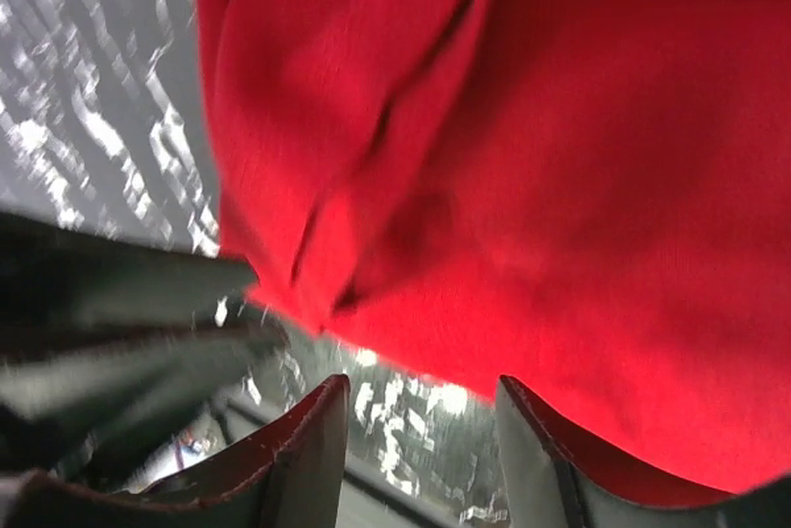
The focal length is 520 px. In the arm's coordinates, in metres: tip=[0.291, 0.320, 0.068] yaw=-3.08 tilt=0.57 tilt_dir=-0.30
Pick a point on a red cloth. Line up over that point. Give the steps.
Red cloth: pixel (578, 196)
Where the gripper would land: (481, 314)
Gap right in the image ≈ 0.024 m
Gap up in the image ≈ 0.047 m
Image right, in the arm's axes = (cos(yaw), sin(yaw)) = (cos(-3.08), sin(-3.08)) = (-0.998, -0.062)
Image up, in the arm's axes = (-sin(yaw), cos(yaw)) = (0.062, -0.998)
Move = gap right · image right + gap up · image up = 0.024 · (-0.998, -0.062) + 0.047 · (0.062, -0.998) = (-0.021, -0.048) m
Target = tip + move = (0.291, 0.320) + (-0.021, -0.048) = (0.270, 0.272) m
Distance to move = √((-0.021)² + (-0.048)²) = 0.052 m
Lined up before the move (within 0.02 m)? 0.052 ≥ 0.02, so no
